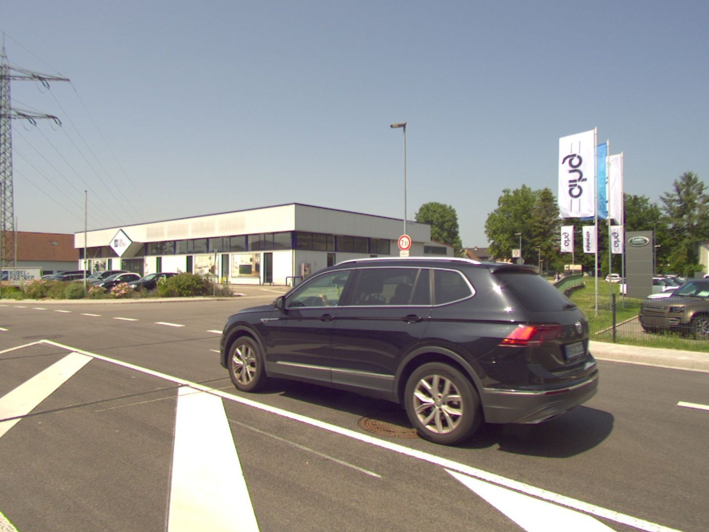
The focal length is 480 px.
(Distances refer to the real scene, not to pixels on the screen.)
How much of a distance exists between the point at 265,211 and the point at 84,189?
572 inches

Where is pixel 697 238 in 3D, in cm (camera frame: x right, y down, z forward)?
(5276, -411, 7705)

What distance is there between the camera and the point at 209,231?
44854 mm

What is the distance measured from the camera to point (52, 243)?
2967 inches

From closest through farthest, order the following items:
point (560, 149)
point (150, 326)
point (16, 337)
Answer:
point (16, 337) → point (150, 326) → point (560, 149)

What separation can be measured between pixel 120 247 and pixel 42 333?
47462 mm

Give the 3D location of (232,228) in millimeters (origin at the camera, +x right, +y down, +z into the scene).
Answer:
(-11111, -3322, 42732)

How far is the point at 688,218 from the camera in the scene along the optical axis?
78.0 m

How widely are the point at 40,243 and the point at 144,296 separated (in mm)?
59888

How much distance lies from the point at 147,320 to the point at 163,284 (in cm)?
1441

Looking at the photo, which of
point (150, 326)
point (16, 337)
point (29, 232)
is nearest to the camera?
point (16, 337)

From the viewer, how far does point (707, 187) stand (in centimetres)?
7762

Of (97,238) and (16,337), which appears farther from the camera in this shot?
(97,238)

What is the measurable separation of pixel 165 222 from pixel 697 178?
80506 mm

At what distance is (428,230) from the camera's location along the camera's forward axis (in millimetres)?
54742

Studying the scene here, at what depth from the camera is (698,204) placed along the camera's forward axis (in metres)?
77.5

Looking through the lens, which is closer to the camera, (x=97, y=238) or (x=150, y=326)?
(x=150, y=326)

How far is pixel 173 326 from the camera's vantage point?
13227 mm

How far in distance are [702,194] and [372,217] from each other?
203 ft

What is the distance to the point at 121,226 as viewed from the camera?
56059mm

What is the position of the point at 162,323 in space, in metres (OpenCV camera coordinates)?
(-5.65, 1.63, 13.75)

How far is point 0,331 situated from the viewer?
37.2ft

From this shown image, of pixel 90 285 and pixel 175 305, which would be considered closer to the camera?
pixel 175 305
